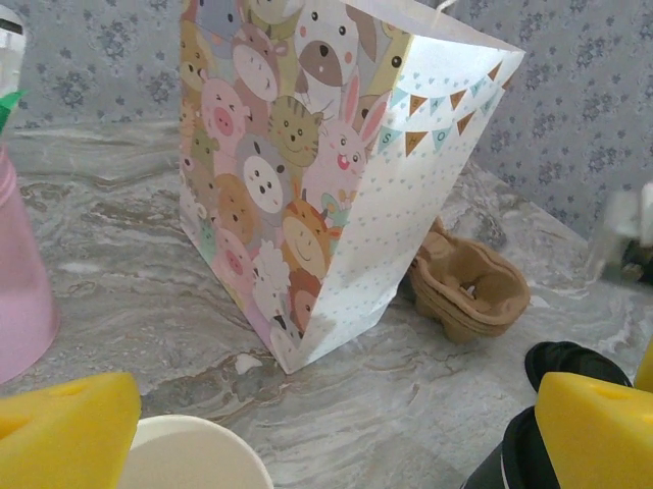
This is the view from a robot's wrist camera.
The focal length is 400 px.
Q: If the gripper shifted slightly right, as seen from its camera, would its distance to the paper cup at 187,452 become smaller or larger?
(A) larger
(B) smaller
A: A
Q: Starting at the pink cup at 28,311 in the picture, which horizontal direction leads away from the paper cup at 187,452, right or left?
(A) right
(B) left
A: B
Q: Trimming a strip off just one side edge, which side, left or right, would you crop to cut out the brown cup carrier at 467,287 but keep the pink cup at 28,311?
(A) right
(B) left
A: A
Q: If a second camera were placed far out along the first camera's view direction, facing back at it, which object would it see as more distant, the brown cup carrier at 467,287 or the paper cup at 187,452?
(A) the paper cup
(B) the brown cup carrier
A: A
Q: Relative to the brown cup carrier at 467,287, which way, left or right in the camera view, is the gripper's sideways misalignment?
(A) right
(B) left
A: B
